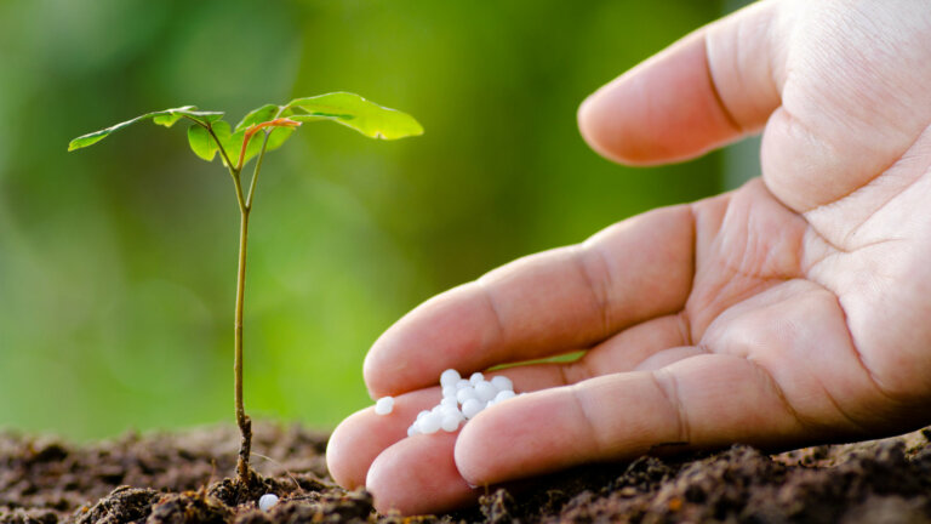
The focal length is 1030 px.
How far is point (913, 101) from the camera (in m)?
0.221
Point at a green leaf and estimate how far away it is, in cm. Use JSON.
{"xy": [155, 117], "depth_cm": 19.6}
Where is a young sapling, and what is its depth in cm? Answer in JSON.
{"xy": [246, 151], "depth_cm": 20.9}
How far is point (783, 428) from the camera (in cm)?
20.6
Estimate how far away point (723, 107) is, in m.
0.283
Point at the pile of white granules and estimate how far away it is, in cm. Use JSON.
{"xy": [456, 402], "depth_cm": 22.3}
